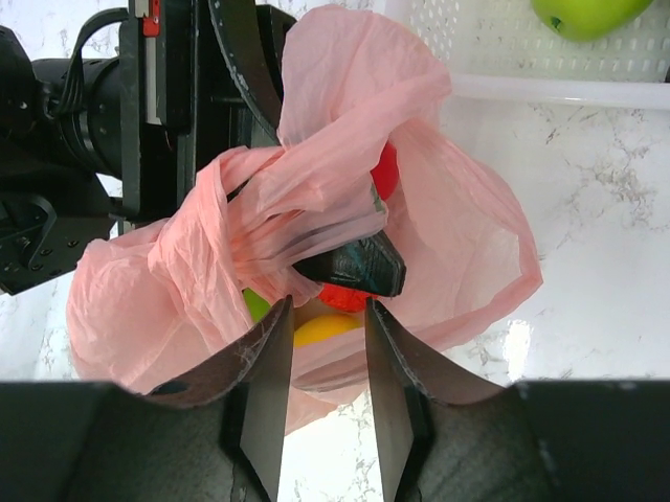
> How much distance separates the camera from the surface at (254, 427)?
7.9 centimeters.
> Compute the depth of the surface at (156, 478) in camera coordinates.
4.5 centimeters.
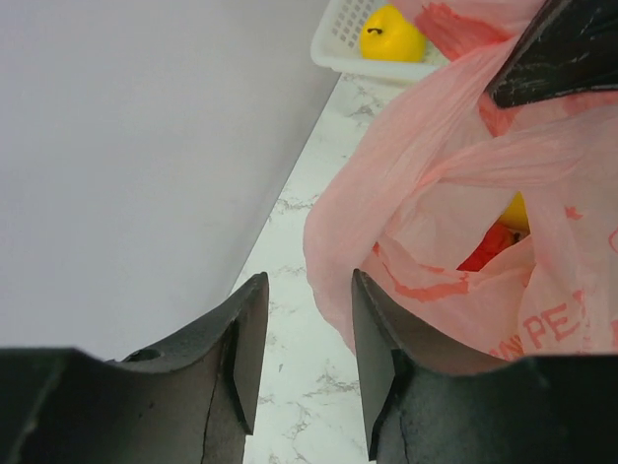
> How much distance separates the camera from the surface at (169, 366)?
6.1 centimeters.
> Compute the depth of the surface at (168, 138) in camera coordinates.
50.6 centimeters.
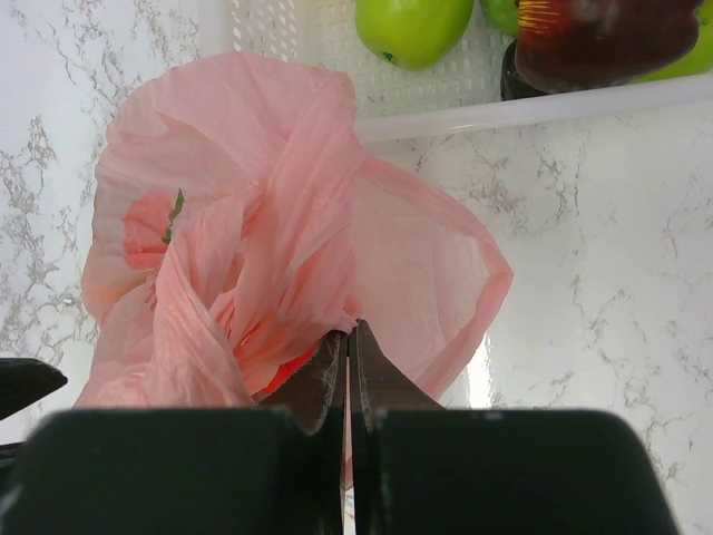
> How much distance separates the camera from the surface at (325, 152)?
13.9 centimeters.
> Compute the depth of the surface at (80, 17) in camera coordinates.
40.6 centimeters.
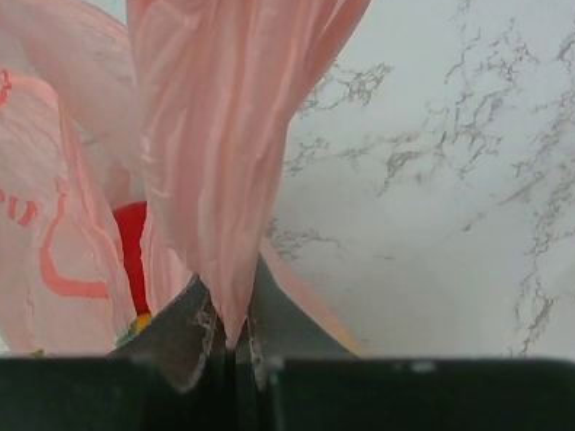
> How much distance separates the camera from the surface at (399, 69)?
49.7 centimeters.
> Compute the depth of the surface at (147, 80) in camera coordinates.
8.5 centimeters.
